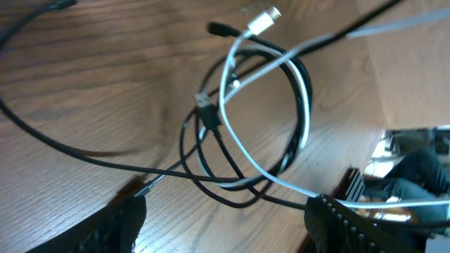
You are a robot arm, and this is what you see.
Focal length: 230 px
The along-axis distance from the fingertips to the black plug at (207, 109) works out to 0.11 m.
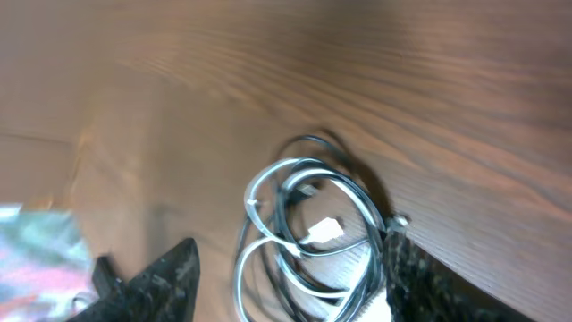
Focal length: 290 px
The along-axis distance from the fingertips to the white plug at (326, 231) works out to 0.15 m.
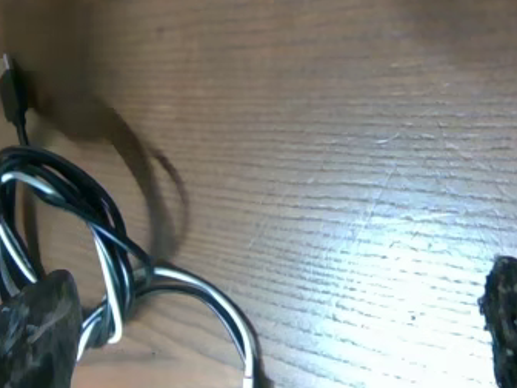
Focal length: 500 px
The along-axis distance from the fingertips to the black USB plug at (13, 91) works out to 0.19 m.
